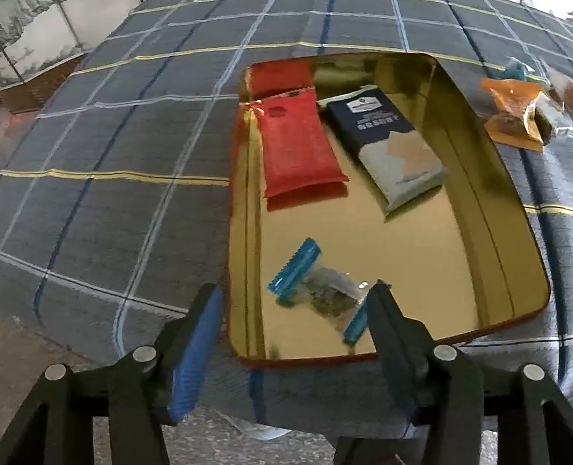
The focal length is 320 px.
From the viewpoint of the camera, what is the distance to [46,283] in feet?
0.740

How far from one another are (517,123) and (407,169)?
133 millimetres

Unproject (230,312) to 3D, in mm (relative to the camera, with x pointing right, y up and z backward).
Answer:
(-29, -41, -159)

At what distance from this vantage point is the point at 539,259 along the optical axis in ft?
0.453

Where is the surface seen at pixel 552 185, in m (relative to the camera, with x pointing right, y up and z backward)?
(0.237, 0.037, -0.211)

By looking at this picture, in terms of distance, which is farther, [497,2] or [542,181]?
[497,2]

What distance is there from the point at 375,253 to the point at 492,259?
0.281 feet

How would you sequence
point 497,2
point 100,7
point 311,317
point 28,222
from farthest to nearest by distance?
point 100,7 > point 497,2 > point 28,222 > point 311,317

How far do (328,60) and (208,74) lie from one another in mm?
159

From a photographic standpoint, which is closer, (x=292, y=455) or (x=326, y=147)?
(x=326, y=147)

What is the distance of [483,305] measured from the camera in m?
0.180

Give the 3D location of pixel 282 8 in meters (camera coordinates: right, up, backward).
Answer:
(-0.009, 0.353, -0.416)

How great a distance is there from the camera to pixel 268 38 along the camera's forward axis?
0.365 m

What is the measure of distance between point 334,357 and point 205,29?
0.474 meters

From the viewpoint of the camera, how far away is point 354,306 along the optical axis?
0.628ft

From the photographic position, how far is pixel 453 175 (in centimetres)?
23.0

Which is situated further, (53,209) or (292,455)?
(292,455)

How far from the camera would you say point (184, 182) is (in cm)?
25.8

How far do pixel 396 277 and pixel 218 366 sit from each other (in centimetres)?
12.7

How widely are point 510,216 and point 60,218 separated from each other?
378 mm

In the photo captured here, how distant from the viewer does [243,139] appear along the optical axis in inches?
9.09

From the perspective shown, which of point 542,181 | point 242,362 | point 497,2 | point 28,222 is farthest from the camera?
point 497,2

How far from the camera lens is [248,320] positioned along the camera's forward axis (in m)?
0.187
